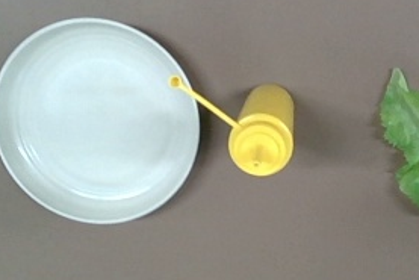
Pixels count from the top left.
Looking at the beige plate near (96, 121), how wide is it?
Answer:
approx. 6.9 in
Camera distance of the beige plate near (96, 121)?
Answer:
approx. 22.5 in
